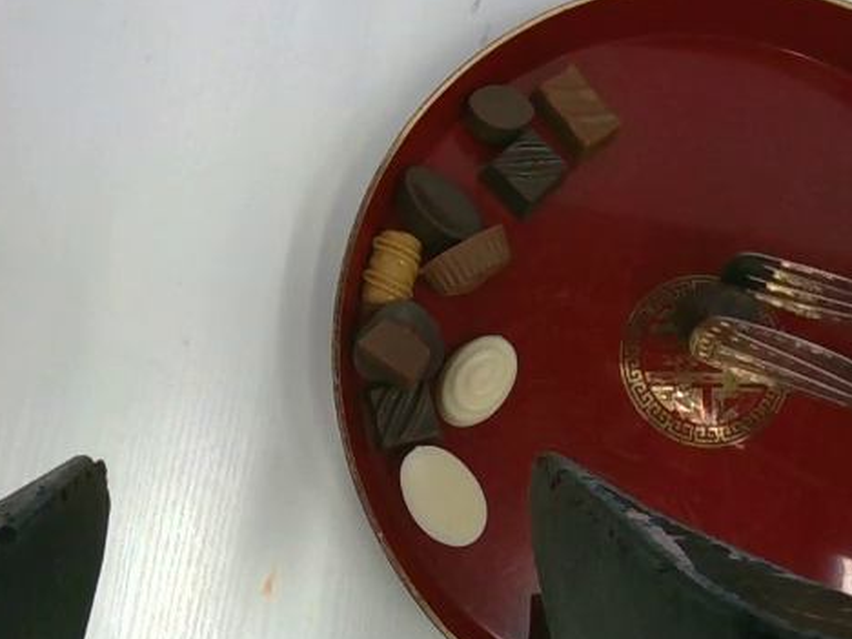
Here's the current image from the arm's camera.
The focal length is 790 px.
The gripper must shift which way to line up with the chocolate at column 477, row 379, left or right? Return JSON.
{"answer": "right"}

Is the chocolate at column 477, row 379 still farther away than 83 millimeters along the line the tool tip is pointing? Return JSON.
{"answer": true}

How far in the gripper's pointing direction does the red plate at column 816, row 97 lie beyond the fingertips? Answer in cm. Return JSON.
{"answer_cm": 21.8}

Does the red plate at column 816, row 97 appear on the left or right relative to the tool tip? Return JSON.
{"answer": "right"}

